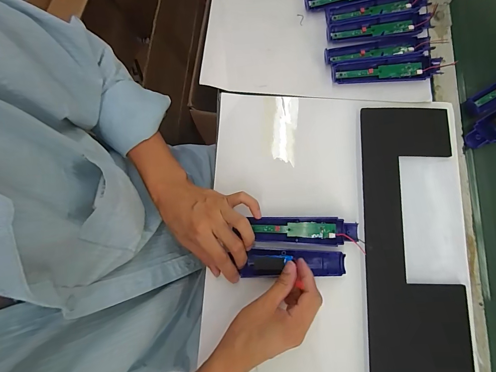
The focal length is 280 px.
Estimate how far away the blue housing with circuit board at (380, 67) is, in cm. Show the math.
Edge pixels: (331, 72), (440, 66)
True size ~ 17.3 cm
Apparent size = sqrt((440 - 331)**2 + (72 - 66)**2) = 109 px
Distance = focal length * true size / apparent size = 280 * 17.3 / 109 = 44.4 cm
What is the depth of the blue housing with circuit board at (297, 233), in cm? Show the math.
Edge pixels: (253, 230), (357, 230)
True size ~ 14.7 cm
Apparent size = 357 - 253 = 104 px
Distance = focal length * true size / apparent size = 280 * 14.7 / 104 = 39.6 cm
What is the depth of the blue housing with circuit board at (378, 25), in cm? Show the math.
Edge pixels: (327, 33), (429, 20)
True size ~ 16.9 cm
Apparent size = sqrt((429 - 327)**2 + (33 - 20)**2) = 103 px
Distance = focal length * true size / apparent size = 280 * 16.9 / 103 = 45.9 cm
